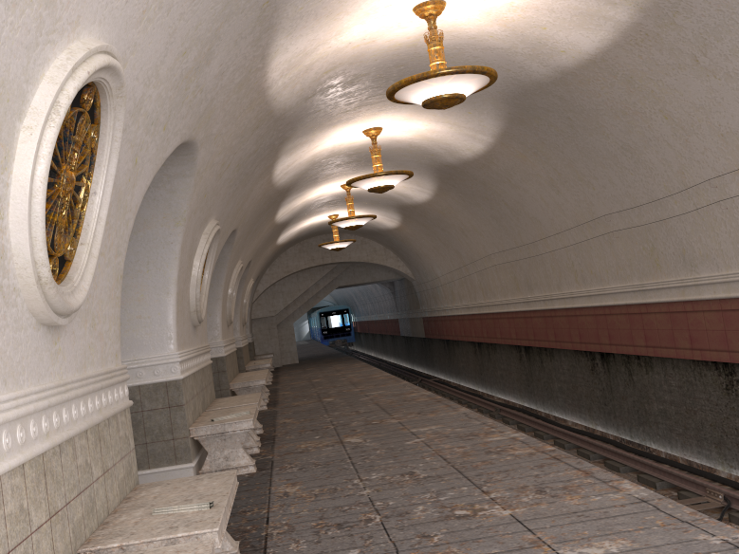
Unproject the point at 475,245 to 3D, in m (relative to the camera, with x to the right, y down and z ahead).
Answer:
(2.25, -0.68, 17.94)

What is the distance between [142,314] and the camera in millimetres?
7817

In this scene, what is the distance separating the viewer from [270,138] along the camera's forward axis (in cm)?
963

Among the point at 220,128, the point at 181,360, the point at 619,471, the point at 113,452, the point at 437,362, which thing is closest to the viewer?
the point at 113,452

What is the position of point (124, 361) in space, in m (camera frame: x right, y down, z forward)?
(-2.29, 0.79, 7.78)

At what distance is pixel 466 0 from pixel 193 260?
152 inches

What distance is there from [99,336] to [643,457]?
8.57 metres

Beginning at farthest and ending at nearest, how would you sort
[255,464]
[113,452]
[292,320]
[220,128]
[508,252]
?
[292,320]
[508,252]
[255,464]
[220,128]
[113,452]

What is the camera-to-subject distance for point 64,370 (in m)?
3.79

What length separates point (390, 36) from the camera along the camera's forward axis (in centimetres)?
824

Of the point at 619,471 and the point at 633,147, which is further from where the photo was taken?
the point at 619,471

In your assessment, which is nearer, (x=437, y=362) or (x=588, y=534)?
(x=588, y=534)

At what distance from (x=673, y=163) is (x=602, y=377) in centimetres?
479

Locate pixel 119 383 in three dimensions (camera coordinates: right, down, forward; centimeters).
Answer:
(-148, 63, 493)

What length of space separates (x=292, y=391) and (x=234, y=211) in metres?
6.64

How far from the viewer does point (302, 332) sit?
64.3 m

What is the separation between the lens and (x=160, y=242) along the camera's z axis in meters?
7.66

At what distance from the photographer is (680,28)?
7.10 m

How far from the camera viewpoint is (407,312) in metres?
30.7

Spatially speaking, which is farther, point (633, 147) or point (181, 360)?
point (633, 147)

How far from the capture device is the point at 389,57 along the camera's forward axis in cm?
894

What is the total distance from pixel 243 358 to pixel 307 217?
3825mm

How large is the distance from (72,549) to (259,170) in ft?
25.1
